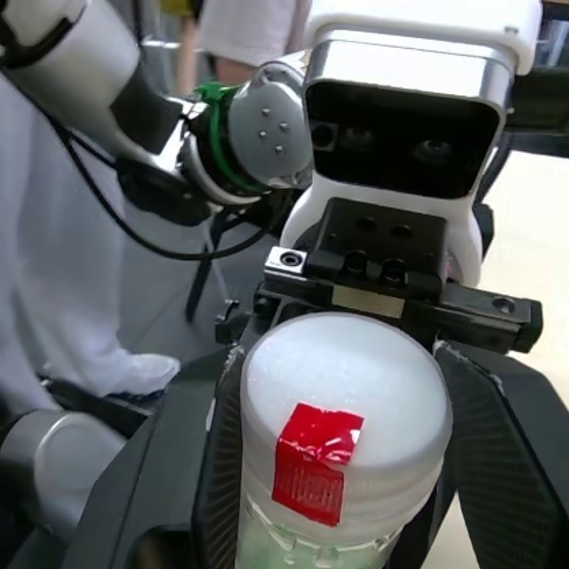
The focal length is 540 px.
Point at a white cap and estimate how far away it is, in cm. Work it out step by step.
Position in the image: (337, 362)
Edges: (346, 314), (346, 545)
Size in pixels = 545 − 314 = 231 px
Physical size ≈ 4.2 cm
Distance from the camera = focal length × physical size ÷ size in pixels = 540 × 4.2 ÷ 231 = 9.8 cm
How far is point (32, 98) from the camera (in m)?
0.29
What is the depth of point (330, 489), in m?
0.08
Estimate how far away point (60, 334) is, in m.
1.04
